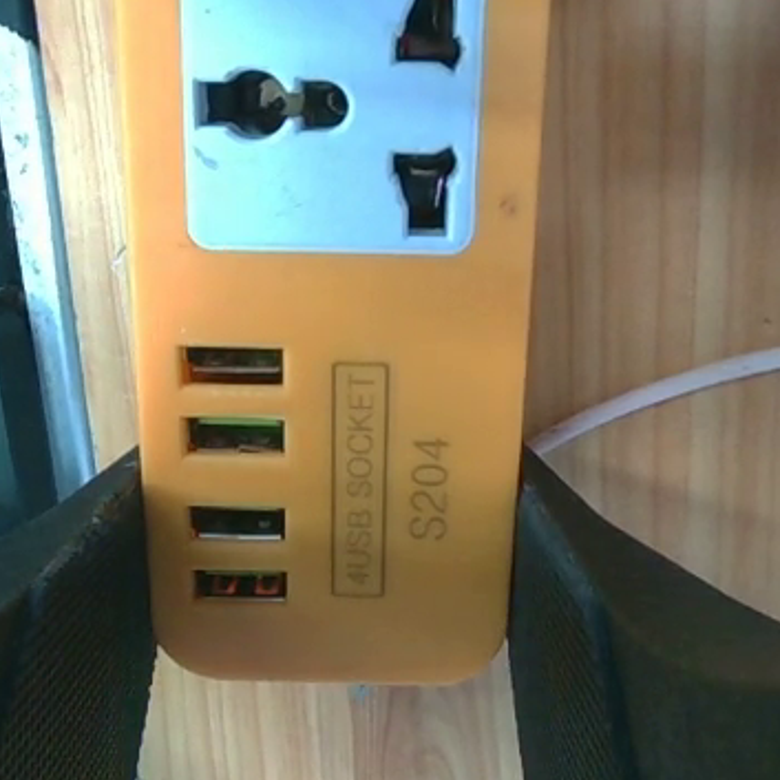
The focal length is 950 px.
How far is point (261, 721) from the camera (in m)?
0.198
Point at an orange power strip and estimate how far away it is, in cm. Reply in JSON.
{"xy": [332, 38], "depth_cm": 10.0}
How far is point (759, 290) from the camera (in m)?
0.132
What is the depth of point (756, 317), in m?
0.133
